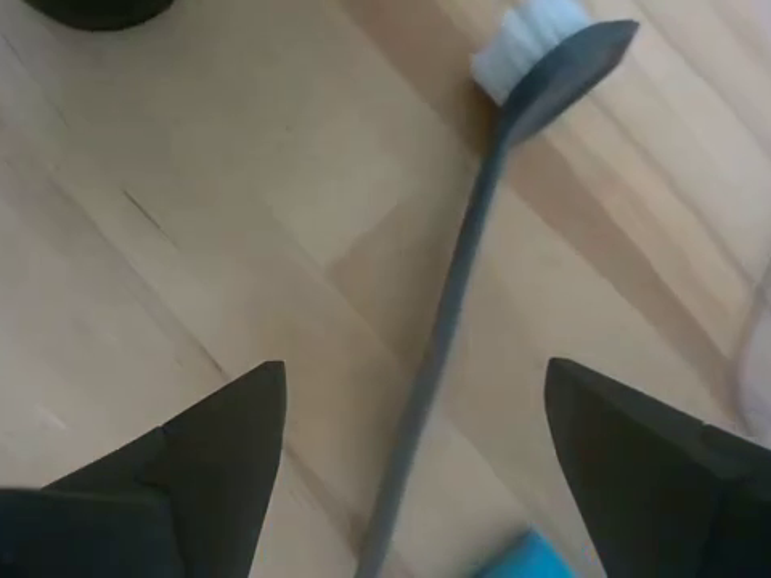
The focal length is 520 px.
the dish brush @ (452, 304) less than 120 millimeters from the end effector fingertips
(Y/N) Y
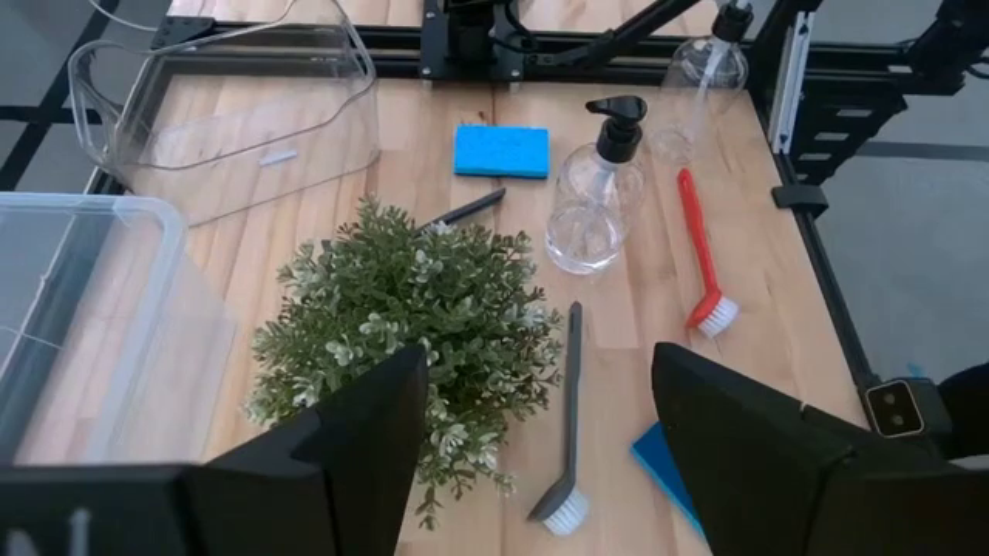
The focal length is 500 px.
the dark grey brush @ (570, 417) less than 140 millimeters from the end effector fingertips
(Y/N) N
